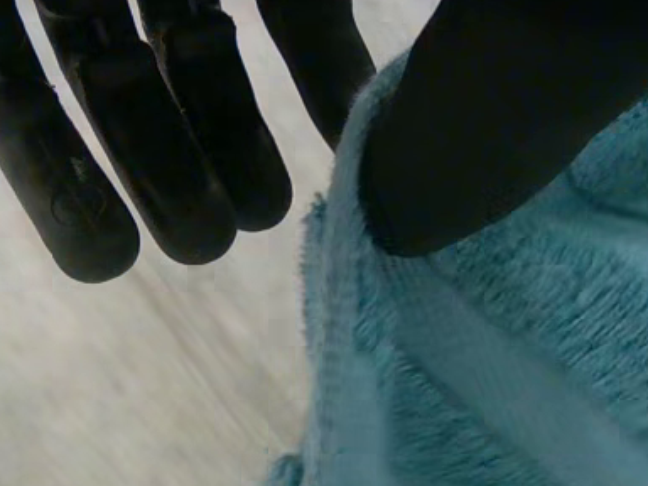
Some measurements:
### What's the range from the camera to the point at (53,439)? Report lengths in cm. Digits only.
53.1

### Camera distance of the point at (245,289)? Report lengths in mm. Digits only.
641

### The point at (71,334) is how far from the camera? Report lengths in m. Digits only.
0.588

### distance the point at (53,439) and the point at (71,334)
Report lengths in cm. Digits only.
9.9

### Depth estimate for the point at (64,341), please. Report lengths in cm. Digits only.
58.4

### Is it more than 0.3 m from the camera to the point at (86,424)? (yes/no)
yes

